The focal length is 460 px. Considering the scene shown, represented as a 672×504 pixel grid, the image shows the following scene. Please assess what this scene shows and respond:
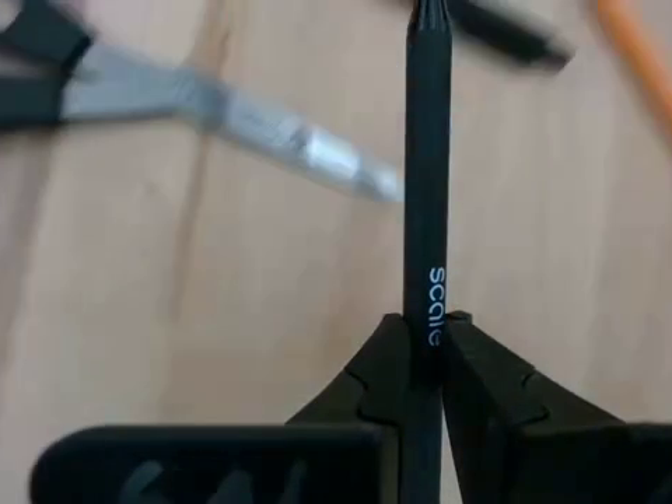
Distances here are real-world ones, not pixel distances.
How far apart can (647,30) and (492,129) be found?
0.245ft

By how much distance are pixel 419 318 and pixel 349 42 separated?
0.356 feet

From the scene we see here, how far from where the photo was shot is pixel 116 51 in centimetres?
15.4

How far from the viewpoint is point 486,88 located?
0.16 m

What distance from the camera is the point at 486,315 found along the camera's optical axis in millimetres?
148

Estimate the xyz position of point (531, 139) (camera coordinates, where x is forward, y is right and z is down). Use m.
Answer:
(0.155, 0.069, -0.040)

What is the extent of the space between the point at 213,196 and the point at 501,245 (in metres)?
0.10

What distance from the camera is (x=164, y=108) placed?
0.497ft

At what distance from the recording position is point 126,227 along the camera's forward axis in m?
0.15

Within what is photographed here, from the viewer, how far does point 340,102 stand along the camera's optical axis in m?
0.15

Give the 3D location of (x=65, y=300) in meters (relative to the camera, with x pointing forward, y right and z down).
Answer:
(0.147, -0.083, 0.015)

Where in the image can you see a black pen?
(426, 210)

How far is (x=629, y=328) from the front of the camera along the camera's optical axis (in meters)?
0.15

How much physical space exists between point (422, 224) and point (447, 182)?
0.01 metres

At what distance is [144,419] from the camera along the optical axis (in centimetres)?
14.4
